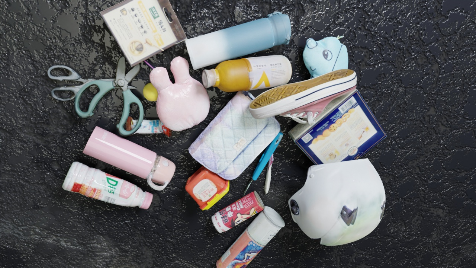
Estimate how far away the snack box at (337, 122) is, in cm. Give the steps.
Edge pixels: (305, 154), (371, 111)
Actual size ≈ 19.0 cm
Size in pixels = √((371 - 305)² + (154 - 111)²) = 79 px
Focal length ≈ 340 px
Distance = focal length · actual size / size in pixels = 340 · 19.0 / 79 = 81.8 cm
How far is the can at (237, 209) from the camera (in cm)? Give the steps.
Edge pixels: (214, 226), (261, 199)
Actual size ≈ 14.0 cm
Size in pixels = √((261 - 214)² + (226 - 199)²) = 54 px
Distance = focal length · actual size / size in pixels = 340 · 14.0 / 54 = 88.1 cm
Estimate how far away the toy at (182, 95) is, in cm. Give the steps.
Edge pixels: (157, 66), (189, 128)
Actual size ≈ 14.8 cm
Size in pixels = √((189 - 157)² + (128 - 66)²) = 70 px
Distance = focal length · actual size / size in pixels = 340 · 14.8 / 70 = 71.9 cm
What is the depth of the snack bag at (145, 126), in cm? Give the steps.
Edge pixels: (125, 125), (170, 130)
Actual size ≈ 10.3 cm
Size in pixels = √((170 - 125)² + (130 - 125)²) = 45 px
Distance = focal length · actual size / size in pixels = 340 · 10.3 / 45 = 77.8 cm
